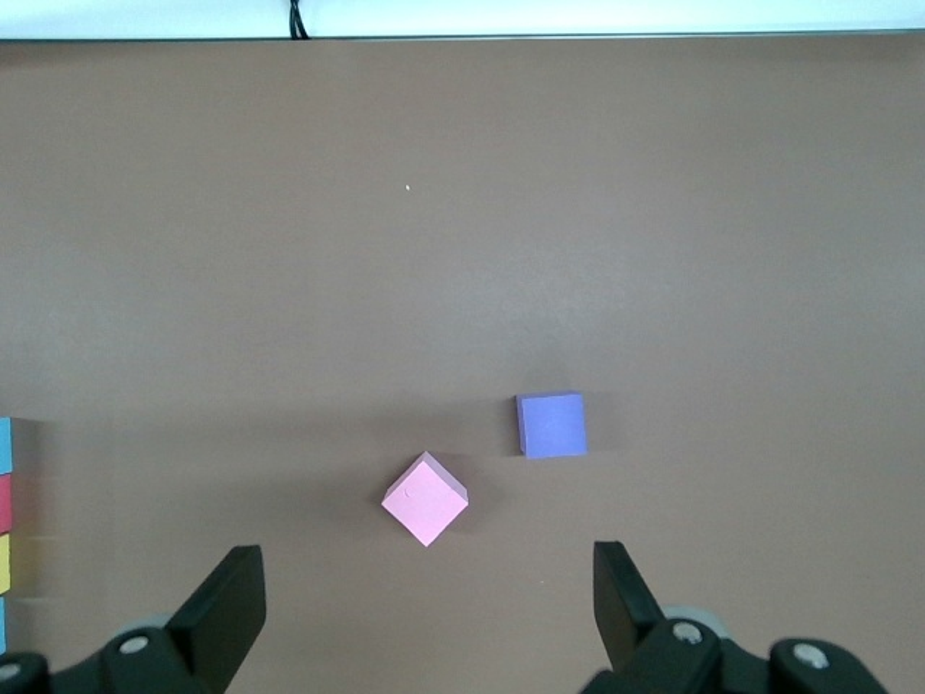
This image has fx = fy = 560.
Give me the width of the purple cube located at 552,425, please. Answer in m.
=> 0.066 metres
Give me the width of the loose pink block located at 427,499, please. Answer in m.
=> 0.067 metres
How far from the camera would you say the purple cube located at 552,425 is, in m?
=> 0.545 metres
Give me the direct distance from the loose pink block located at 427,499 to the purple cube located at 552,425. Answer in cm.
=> 14.2 centimetres
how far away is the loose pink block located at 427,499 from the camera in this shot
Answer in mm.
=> 546 millimetres
